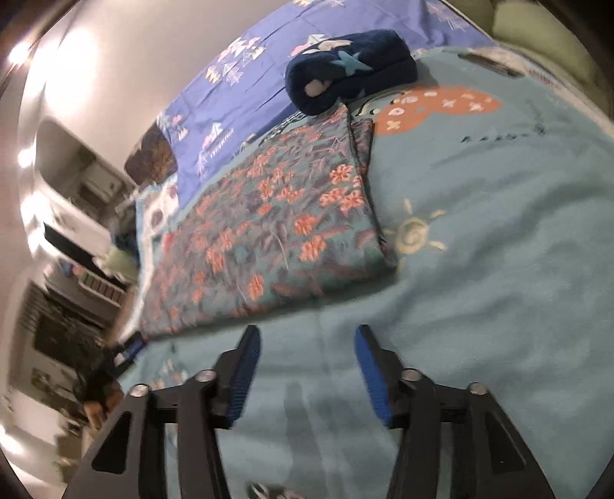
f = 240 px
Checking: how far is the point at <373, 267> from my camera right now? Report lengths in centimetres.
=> Approximately 12.7 cm.
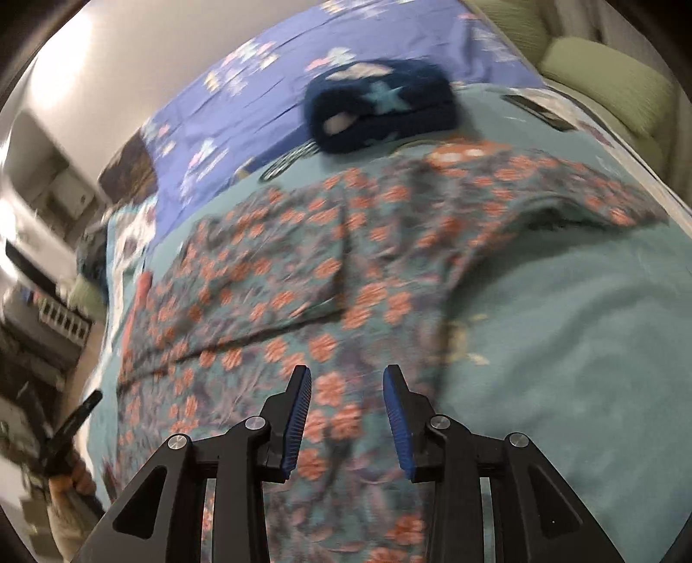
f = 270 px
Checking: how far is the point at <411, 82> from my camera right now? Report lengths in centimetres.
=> Approximately 21.8 cm.
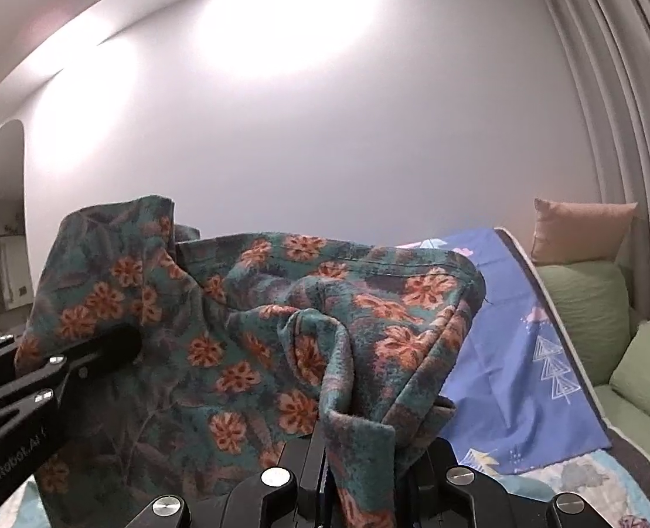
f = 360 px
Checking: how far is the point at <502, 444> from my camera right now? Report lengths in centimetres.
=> Approximately 63.8 cm.
